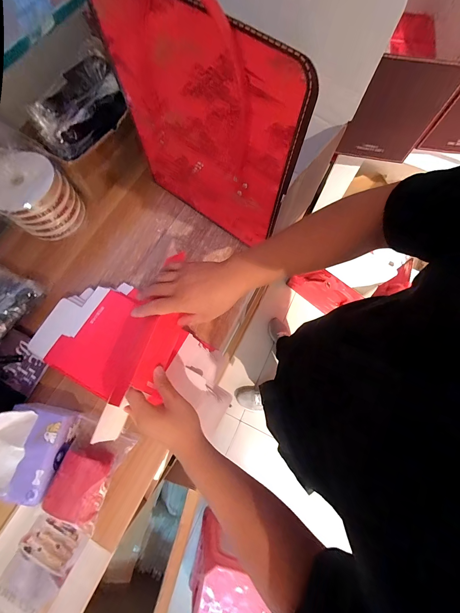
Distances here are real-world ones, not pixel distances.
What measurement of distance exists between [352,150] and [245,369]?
1.012m

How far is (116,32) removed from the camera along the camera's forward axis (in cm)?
35.1

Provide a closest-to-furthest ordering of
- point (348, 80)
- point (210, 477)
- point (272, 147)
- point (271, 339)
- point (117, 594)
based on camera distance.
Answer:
1. point (210, 477)
2. point (272, 147)
3. point (348, 80)
4. point (117, 594)
5. point (271, 339)

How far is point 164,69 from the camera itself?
13.85 inches

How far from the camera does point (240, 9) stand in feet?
1.290

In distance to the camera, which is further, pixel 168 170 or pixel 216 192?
pixel 168 170

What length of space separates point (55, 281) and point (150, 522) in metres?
1.011

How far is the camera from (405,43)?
641 millimetres

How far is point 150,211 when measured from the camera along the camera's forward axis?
611 millimetres

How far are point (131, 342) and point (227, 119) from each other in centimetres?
40.2

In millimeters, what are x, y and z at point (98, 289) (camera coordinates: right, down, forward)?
(-270, -35, 519)

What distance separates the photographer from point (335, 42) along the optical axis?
370 millimetres

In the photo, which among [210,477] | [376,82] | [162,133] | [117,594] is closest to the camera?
[210,477]

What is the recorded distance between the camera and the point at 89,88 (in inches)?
21.54

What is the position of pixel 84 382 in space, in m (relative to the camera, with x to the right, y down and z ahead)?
(-0.263, 0.137, 0.457)

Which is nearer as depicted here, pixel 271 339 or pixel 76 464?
pixel 76 464

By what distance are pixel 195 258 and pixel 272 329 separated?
82.5 cm

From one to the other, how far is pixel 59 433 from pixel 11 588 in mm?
303

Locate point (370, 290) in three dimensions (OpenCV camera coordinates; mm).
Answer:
(737, -84, 1332)

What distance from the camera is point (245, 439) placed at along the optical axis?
1203mm

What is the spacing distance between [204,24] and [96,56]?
0.441 metres

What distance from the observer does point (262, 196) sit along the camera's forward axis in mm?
421

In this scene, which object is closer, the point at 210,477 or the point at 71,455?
the point at 210,477
